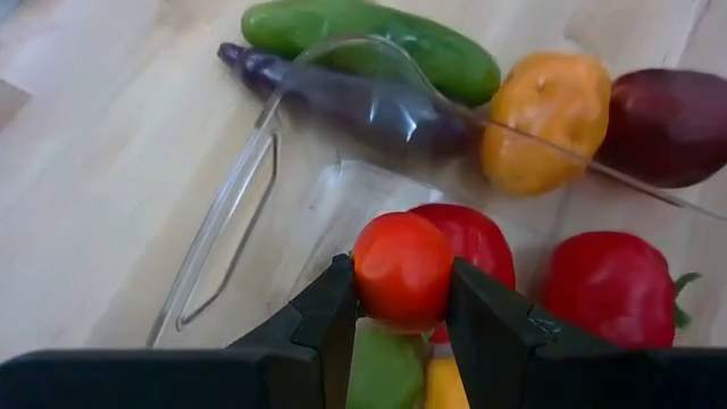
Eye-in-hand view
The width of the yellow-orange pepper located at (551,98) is 61 millimeters.
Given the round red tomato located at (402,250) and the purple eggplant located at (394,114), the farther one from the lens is the purple eggplant.
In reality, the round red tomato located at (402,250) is 25 millimeters wide.
